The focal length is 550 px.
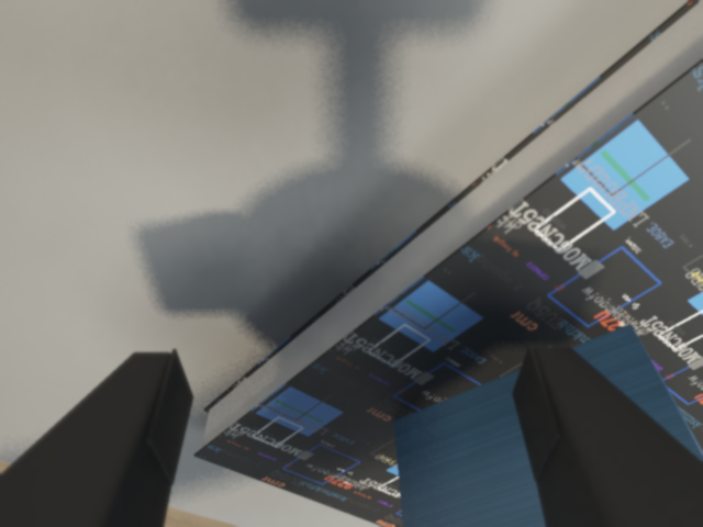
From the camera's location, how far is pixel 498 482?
0.152 metres

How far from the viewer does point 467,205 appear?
0.148 metres

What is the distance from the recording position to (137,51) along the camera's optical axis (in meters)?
0.124

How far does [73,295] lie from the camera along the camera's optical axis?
17.5 centimetres

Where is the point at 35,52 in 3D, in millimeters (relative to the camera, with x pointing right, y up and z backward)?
(-72, 48, -124)

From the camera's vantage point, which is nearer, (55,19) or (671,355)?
(55,19)

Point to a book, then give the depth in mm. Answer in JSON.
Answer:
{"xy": [499, 287], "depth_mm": 147}

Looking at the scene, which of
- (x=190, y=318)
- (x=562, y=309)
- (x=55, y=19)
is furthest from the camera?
(x=190, y=318)

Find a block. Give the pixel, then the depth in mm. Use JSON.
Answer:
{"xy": [486, 448], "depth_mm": 161}

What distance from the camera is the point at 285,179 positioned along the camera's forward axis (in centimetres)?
14.7

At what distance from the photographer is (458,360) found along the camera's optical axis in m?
0.167

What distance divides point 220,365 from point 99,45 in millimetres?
115

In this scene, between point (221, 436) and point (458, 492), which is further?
point (221, 436)

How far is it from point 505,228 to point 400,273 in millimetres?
35

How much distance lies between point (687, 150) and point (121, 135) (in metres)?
0.134

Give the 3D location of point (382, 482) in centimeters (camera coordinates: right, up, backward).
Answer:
(1.2, -8.7, -21.7)

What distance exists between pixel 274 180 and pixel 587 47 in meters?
0.083

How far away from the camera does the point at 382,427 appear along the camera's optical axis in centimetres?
19.1

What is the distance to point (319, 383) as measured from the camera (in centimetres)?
17.4
